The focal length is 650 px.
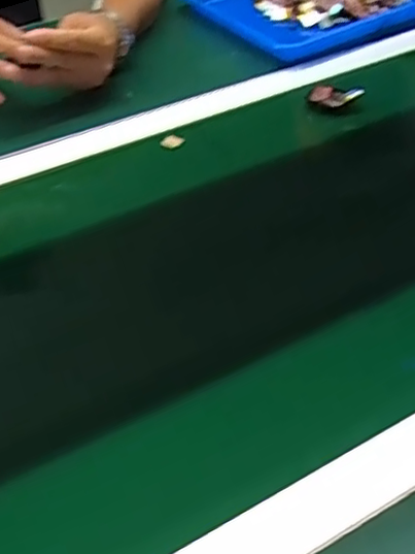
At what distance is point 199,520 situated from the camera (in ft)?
2.886

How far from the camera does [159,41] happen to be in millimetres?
835

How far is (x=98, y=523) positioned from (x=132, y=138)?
51.8cm

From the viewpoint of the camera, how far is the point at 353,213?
4.004 ft

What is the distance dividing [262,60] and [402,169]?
91.9 centimetres

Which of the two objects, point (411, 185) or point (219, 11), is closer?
point (219, 11)

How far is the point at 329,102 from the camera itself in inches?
28.04

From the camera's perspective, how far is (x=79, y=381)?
0.854 metres

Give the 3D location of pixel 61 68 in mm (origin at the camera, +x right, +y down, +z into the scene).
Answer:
(-150, -213, 683)

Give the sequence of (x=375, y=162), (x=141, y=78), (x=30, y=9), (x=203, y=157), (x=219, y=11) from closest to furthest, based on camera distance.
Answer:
(x=203, y=157) → (x=141, y=78) → (x=219, y=11) → (x=30, y=9) → (x=375, y=162)

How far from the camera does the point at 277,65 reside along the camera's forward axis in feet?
2.567

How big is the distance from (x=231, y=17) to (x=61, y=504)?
678mm

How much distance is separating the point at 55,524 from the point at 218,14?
2.301ft

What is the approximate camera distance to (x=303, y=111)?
2.364ft

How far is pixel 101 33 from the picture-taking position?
2.238ft

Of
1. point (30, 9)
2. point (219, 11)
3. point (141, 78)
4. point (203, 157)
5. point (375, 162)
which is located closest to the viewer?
point (203, 157)

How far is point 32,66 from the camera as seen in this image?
2.230ft

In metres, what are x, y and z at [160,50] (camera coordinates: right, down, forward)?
(-0.058, -0.278, 0.818)

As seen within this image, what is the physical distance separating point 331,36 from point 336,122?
17.2 cm

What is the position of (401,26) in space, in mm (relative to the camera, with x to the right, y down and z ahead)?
(242, -311, 825)

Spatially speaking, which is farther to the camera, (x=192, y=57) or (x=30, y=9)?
(x=30, y=9)

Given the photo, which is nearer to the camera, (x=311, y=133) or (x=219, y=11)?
(x=311, y=133)

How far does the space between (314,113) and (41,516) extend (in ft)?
2.013
